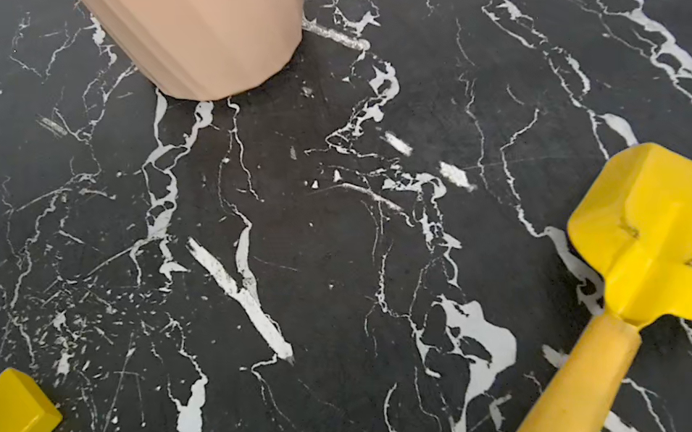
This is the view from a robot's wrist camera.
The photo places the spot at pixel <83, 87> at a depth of 310 mm.
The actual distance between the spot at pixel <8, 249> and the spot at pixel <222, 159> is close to 119 mm.
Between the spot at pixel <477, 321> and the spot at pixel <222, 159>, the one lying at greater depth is the spot at pixel <222, 159>.
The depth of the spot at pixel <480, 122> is 263 mm.
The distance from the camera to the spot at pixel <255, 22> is 254 mm.
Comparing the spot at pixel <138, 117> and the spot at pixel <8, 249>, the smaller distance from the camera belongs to the spot at pixel <8, 249>.
